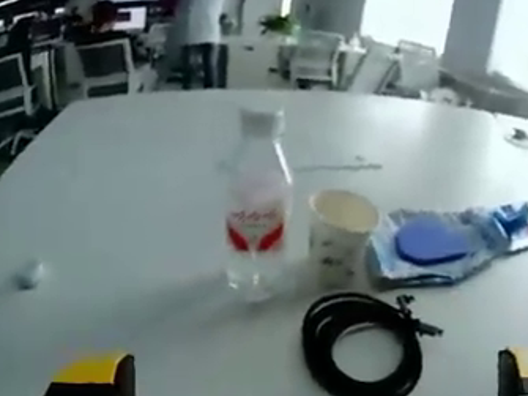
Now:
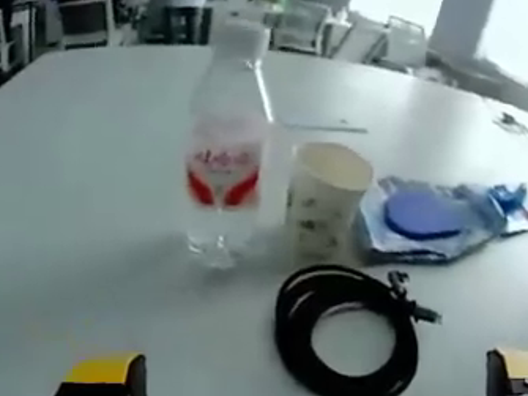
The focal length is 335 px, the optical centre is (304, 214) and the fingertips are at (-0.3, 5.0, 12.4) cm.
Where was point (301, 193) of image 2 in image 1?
[320, 236]
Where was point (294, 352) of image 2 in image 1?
[319, 365]
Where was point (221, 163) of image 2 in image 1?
[254, 218]
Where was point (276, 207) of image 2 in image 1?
[300, 248]
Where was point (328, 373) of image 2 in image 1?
[348, 380]
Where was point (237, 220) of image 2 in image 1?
[268, 261]
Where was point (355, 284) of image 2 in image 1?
[368, 307]
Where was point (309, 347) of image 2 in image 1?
[331, 361]
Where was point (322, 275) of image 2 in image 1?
[339, 302]
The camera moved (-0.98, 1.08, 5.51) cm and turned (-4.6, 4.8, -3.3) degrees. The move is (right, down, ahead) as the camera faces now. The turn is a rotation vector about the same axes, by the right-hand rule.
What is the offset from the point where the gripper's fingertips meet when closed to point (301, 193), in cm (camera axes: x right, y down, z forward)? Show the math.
In image 1: (320, 236)
Lens distortion: small
Without the rotation = (320, 236) rotated by (4.6, -4.8, 3.3) degrees = (291, 209)
Shift in y = 209 - 193 = 16 px
Pixels from centre = 209 - 214 = -5 px
Depth = (focal length * move down - pixels from centre * move ahead) / shift = (335 * 1.08 - (-5) * 5.51) / 16 = (361.8 - (-27.55)) / 16 = 389.35 / 16 = 24.3 cm
Right of the camera = (x - centre x) * depth / focal length = (301 - 304) * 24.3 / 335 = -0.2 cm
Down from the camera = (y - centre y) * depth / focal length = (193 - 214) * 24.3 / 335 = -1.5 cm
Offset = (right, down, depth) - fingertips = (-0.2, -1.5, 24.3) - (-0.3, 5.0, 12.4) = (0.1, -6.5, 11.9) cm
Between the fingers? no
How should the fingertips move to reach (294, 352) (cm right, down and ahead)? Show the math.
In image 1: (319, 365)
Lens distortion: too large to triangulate
Estimated depth ≈ 20.5 cm
Right of the camera ≈ -0.7 cm
Down from the camera ≈ 8.9 cm
Offset = (right, down, depth) - fingertips = (-0.7, 8.9, 20.5) - (-0.3, 5.0, 12.4) = (-0.4, 3.9, 8.1) cm
Between the fingers? no
